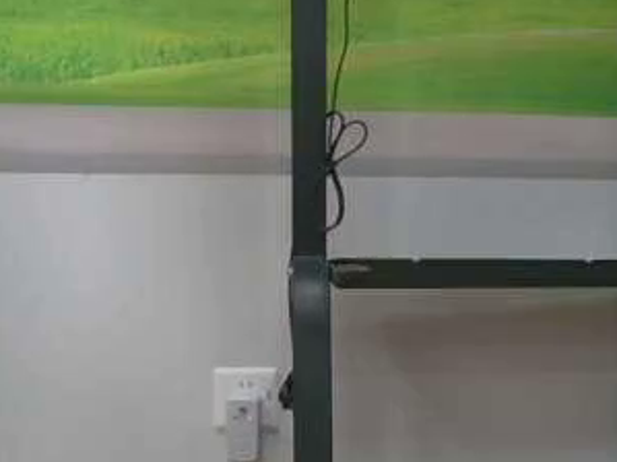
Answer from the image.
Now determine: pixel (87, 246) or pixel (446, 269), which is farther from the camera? Pixel (87, 246)
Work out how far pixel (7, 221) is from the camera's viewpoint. Around 1104 mm
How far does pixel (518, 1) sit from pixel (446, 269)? Around 464 mm
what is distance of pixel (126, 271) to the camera Around 1102 mm
